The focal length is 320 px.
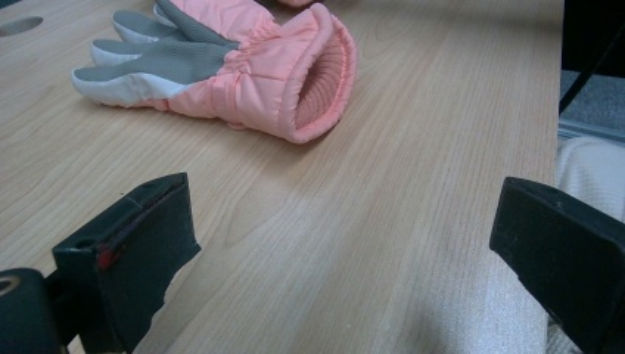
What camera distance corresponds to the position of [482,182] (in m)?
0.15

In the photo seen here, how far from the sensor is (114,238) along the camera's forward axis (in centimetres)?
6.1

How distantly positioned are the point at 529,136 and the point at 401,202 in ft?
0.28

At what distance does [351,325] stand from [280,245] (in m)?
0.04

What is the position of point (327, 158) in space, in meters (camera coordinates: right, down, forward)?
(0.009, -0.010, 0.175)

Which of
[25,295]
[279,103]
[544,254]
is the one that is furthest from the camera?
[279,103]

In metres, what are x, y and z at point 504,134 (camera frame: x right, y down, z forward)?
(0.107, -0.023, 0.176)

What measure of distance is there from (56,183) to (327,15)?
17.8cm

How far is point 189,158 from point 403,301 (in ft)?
0.45

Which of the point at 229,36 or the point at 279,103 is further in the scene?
the point at 229,36

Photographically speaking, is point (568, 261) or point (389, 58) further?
point (389, 58)

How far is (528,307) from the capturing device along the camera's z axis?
115 millimetres

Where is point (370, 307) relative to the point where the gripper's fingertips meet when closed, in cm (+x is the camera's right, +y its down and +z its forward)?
(1.2, 4.3, 0.7)

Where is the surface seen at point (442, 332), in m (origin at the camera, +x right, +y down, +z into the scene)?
(0.047, 0.055, 0.112)

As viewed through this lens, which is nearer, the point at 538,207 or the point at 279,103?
the point at 538,207

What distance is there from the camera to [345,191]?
0.522 feet

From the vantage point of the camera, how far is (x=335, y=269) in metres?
0.13

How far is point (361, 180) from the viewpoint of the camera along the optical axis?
16.3 cm

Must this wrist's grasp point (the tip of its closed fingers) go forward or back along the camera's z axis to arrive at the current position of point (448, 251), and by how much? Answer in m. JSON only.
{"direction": "forward", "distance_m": 0.020}

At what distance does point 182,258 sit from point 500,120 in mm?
183

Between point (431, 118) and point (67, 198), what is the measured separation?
21.0 centimetres

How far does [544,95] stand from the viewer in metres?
0.20

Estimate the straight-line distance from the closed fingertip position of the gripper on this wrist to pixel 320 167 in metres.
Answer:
0.06

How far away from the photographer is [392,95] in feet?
0.69

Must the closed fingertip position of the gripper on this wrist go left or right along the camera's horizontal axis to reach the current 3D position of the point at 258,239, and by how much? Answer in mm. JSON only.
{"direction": "left", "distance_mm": 34}

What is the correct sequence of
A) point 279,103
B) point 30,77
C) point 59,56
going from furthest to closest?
point 59,56 > point 30,77 > point 279,103

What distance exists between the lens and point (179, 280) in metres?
0.13
